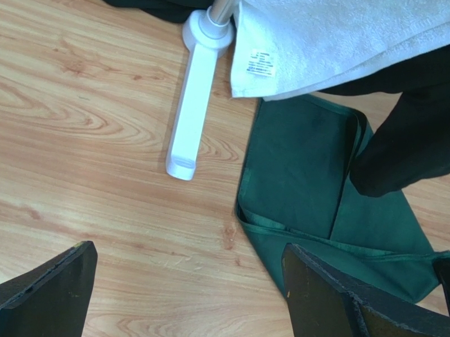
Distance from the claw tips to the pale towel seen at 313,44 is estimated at 31 centimeters.
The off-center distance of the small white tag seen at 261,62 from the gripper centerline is 8 centimeters right.
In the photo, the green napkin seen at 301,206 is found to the right of the gripper.
